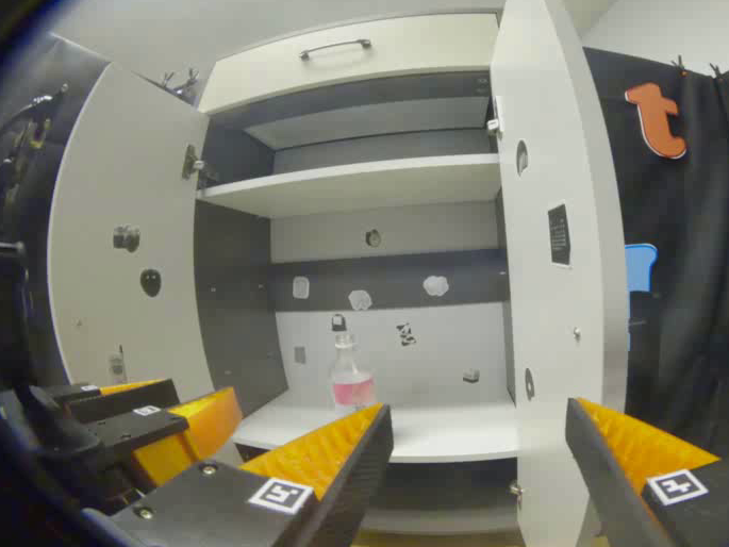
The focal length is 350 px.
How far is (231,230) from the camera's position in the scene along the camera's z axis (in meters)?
0.596

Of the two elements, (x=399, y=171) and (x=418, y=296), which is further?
(x=418, y=296)

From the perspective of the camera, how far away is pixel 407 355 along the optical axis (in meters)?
0.700

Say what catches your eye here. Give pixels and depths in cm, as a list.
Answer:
- bottle [349, 375]: 44.4 cm

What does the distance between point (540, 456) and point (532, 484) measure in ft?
0.287

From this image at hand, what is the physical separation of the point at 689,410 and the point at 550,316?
3.075 ft

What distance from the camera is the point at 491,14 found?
367mm

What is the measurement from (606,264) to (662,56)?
4.586 ft

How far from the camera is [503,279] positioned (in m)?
0.639

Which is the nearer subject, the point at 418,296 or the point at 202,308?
the point at 202,308

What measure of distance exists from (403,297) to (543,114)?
21.23 inches

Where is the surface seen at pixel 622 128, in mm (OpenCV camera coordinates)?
(585, -409, 575)

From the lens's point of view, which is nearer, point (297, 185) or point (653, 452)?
point (653, 452)

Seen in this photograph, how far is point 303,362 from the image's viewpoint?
75.9 centimetres

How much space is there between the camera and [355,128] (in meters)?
0.618

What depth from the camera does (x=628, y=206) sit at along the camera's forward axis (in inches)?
23.19

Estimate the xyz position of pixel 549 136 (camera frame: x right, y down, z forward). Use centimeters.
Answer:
(11.7, -10.6, 18.6)

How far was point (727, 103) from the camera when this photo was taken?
1.385ft
